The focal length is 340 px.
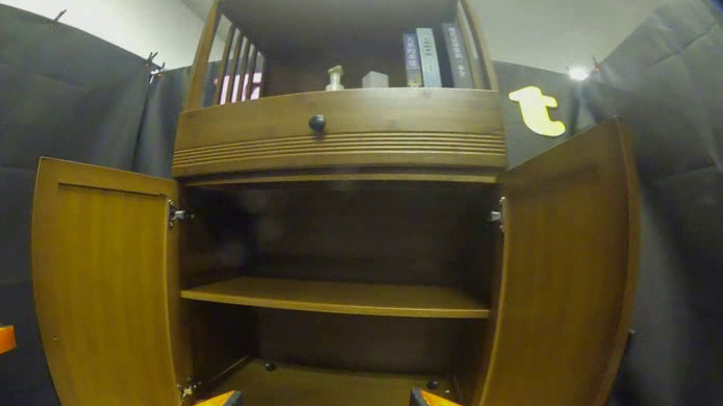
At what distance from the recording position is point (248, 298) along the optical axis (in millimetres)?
486

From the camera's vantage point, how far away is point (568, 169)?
27.3 cm

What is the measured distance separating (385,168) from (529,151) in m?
0.884

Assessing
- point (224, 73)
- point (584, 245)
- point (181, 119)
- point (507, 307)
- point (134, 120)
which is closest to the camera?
point (584, 245)

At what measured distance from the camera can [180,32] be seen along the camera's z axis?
1391mm

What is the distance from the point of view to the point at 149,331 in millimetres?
426

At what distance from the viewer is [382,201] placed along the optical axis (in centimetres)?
84.8

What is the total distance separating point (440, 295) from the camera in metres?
0.586

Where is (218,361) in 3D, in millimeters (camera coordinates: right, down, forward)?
(-329, 408, 638)

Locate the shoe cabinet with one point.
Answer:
[340,289]

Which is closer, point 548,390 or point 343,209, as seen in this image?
point 548,390

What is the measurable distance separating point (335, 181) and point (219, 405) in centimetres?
43.0

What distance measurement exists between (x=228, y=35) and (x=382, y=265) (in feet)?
2.628

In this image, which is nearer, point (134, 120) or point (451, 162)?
point (451, 162)

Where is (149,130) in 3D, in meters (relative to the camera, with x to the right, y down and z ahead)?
(-0.837, -0.373, 1.142)

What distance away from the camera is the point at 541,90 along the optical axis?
4.111 feet

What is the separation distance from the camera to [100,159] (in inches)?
37.93

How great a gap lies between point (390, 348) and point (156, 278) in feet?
2.084
